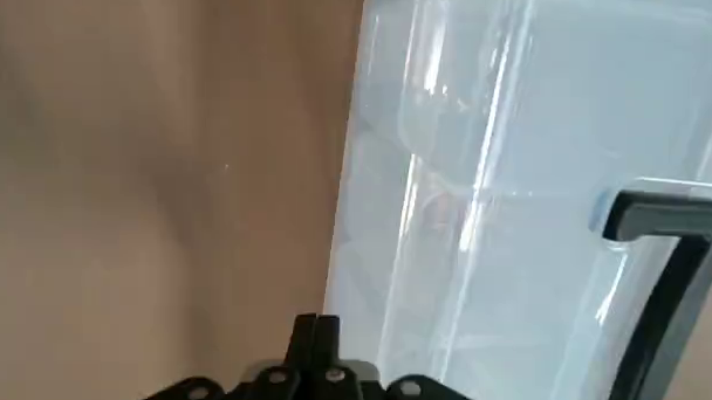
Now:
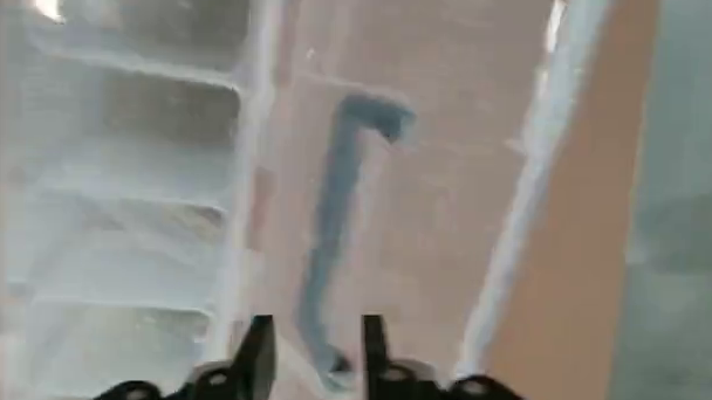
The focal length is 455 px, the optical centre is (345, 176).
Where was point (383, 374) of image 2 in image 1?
on the gripper
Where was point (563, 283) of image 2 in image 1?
out of view
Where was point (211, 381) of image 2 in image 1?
on the gripper
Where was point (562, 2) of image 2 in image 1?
out of view
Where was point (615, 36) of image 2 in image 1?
out of view
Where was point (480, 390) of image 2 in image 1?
on the gripper
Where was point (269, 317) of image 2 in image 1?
on the gripper
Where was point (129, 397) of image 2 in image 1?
on the gripper
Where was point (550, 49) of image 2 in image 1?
out of view
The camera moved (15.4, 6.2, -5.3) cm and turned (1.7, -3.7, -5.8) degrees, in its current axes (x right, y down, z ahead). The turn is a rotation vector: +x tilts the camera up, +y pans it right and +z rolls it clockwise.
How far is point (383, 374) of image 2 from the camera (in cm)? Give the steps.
In image 1: it moves with the camera, so can't triangulate
Estimated depth ≈ 11.0 cm
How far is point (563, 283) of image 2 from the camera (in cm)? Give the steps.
In image 1: out of view, so can't triangulate
Estimated depth ≈ 37.3 cm
